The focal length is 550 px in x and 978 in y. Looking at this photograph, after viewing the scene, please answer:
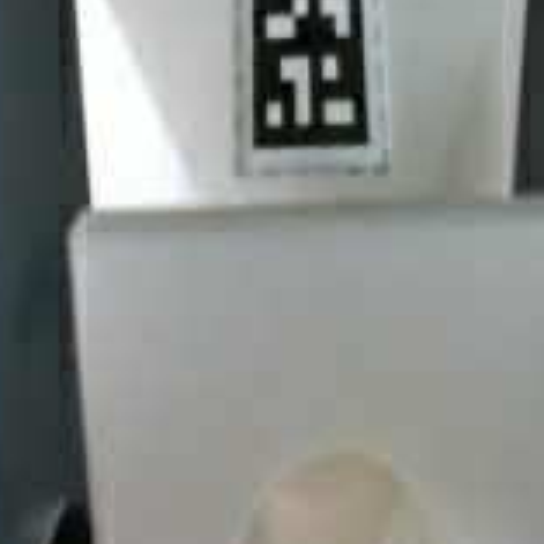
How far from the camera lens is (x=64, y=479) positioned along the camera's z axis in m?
0.135

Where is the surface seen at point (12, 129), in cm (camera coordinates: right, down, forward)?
(-5.6, -1.7, 12.0)

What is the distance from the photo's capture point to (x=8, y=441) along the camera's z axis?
0.438 feet

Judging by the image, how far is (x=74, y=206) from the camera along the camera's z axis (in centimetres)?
12.3

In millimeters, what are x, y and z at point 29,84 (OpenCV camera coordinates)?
(-52, -22, 118)

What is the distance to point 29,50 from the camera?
11.7cm

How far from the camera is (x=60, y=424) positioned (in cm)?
13.3

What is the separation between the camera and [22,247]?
125 millimetres

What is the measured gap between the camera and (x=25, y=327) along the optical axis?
128 millimetres

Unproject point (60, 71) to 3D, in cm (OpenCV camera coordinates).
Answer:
(-4.5, -2.4, 11.7)

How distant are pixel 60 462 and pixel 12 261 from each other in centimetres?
3.0

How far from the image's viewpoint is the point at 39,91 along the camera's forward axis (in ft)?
0.388

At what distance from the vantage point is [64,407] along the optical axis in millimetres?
132
